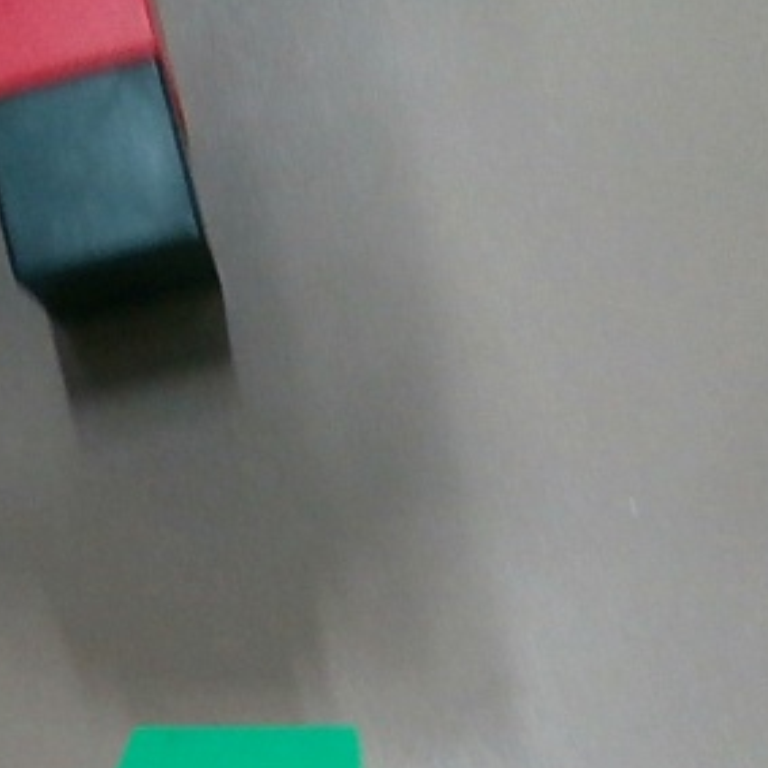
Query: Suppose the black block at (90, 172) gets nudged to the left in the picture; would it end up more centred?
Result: no
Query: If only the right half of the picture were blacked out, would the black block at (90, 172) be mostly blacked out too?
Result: no
